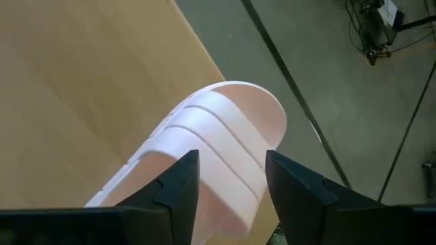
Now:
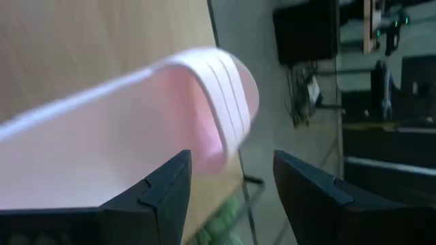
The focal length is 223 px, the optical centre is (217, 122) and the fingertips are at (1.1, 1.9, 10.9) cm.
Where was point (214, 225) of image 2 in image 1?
[273, 244]
